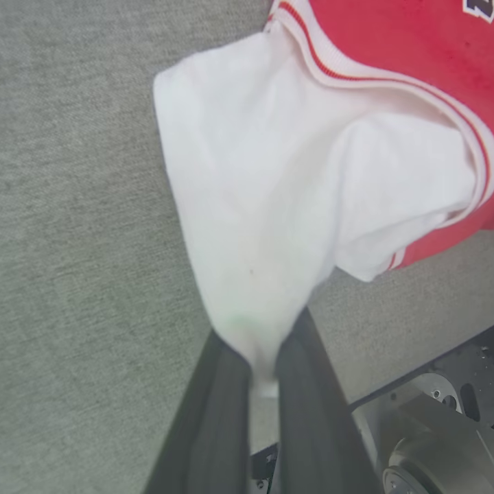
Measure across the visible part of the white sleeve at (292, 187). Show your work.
Actual span ≈ 11.2 cm
Opposite edges: (175, 65), (376, 275)
Apparent span = √((376 − 175)² + (275 − 65)²) = 291 px
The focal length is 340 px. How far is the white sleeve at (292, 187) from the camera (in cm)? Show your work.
Distance from the camera = focal length × actual span / apparent span = 340 × 11.2 / 291 = 13.1 cm
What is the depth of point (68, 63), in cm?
11.5
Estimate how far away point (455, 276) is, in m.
0.185
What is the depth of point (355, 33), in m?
0.138
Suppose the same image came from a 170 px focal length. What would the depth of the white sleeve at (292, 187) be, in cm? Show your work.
Distance from the camera = focal length × actual span / apparent span = 170 × 11.2 / 291 = 6.5 cm
